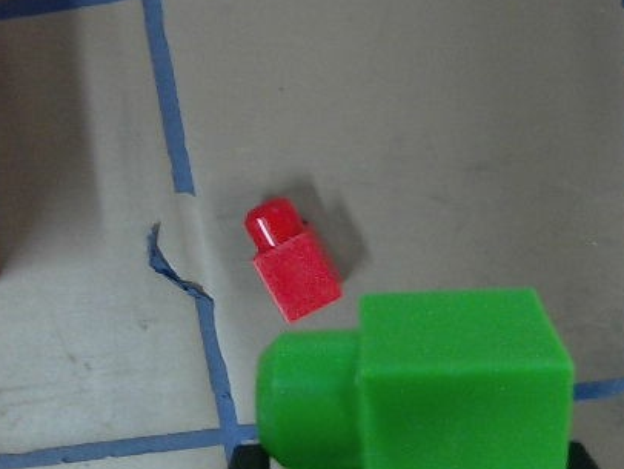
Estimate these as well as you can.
From where this photo was taken, how far away is pixel <426, 62>, in mm? Return JSON.
Answer: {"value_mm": 354}
For the log: distance between pixel <202, 168> and pixel <134, 29>, in mm? Return JSON.
Answer: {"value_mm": 77}
Looking at this photo, what's the depth of pixel <623, 166>, in mm? Return JSON.
Answer: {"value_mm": 356}
How far is pixel <119, 231> to pixel <452, 28>, in mm? Return JSON.
Answer: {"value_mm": 202}
